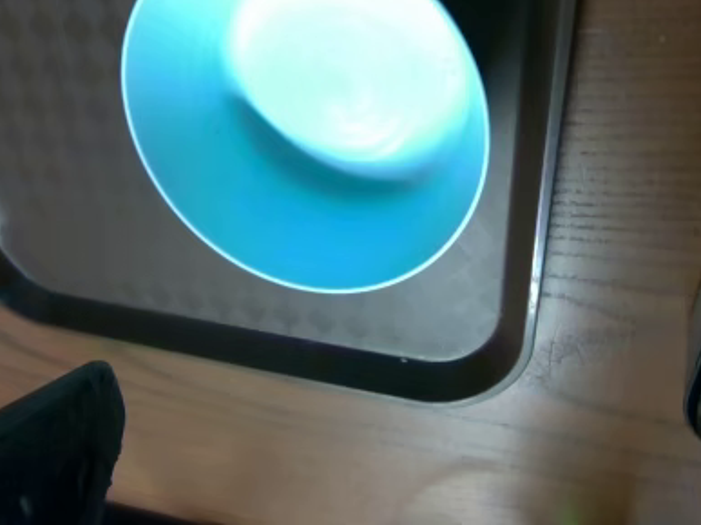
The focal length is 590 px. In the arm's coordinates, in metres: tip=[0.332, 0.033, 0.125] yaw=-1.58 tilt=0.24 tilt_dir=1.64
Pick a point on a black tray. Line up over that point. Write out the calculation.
Black tray: pixel (71, 241)
Spot straight below the gripper: (474, 186)
Error right in the image ~ -0.208 m
Error up in the image ~ -0.078 m
Image right, in the arm's axes = (cos(yaw), sin(yaw)) = (cos(-1.58), sin(-1.58)) = (-0.009, -1.000)
Image up, in the arm's axes = (-sin(yaw), cos(yaw)) = (1.000, -0.009)
Move = error right * image right + error up * image up = -0.208 * (-0.009, -1.000) + (-0.078) * (1.000, -0.009) = (-0.076, 0.209) m
New position = tip + move = (0.332, 0.033) + (-0.076, 0.209) = (0.256, 0.242) m
Length of the move = sqrt((-0.076)**2 + 0.209**2) = 0.222 m
Lined up before moving (within 0.02 m)? 0.222 >= 0.02, so no
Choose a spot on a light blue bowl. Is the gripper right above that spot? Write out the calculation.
Light blue bowl: pixel (325, 189)
Spot straight below the gripper: (474, 186)
Error right in the image ~ -0.063 m
Error up in the image ~ -0.027 m
Image right, in the arm's axes = (cos(yaw), sin(yaw)) = (cos(-1.58), sin(-1.58)) = (-0.009, -1.000)
Image up, in the arm's axes = (-sin(yaw), cos(yaw)) = (1.000, -0.009)
Move = error right * image right + error up * image up = -0.063 * (-0.009, -1.000) + (-0.027) * (1.000, -0.009) = (-0.026, 0.063) m
New position = tip + move = (0.332, 0.033) + (-0.026, 0.063) = (0.306, 0.096) m
Length of the move = sqrt((-0.026)**2 + 0.063**2) = 0.068 m
Lined up (within 0.02 m)? 0.068 >= 0.02, so no
